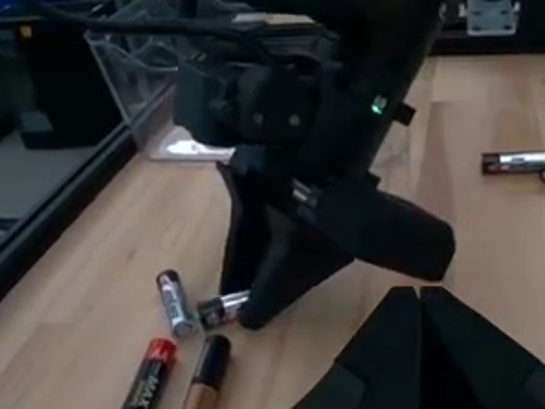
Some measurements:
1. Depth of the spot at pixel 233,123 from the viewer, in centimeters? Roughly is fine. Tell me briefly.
The range from the camera to the spot at pixel 233,123 is 26 centimetres.
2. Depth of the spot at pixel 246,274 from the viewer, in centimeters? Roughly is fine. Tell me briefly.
The range from the camera to the spot at pixel 246,274 is 34 centimetres.
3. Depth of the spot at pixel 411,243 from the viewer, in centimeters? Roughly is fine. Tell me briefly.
The range from the camera to the spot at pixel 411,243 is 25 centimetres.
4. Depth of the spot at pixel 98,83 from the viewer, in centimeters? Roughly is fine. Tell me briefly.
The range from the camera to the spot at pixel 98,83 is 239 centimetres.
